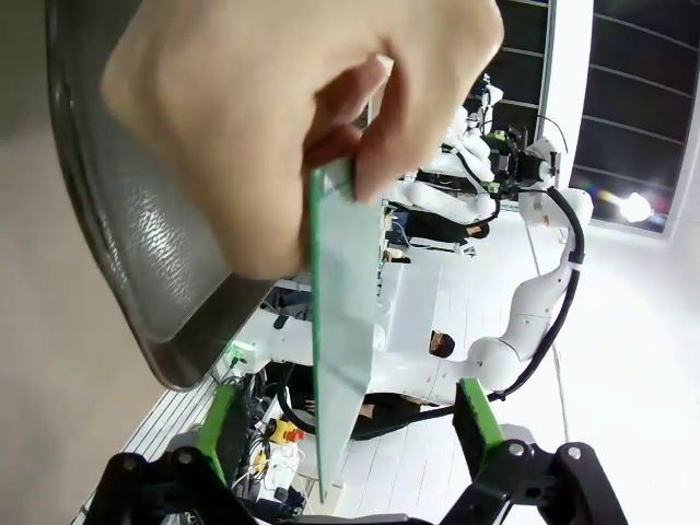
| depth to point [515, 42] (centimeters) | 366 |
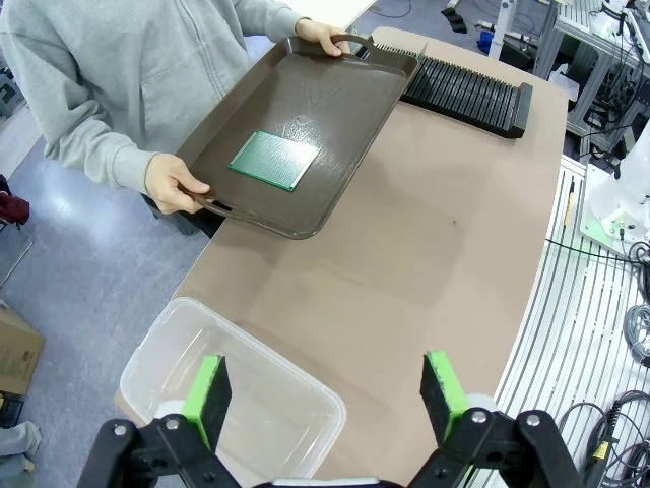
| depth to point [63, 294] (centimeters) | 162 |
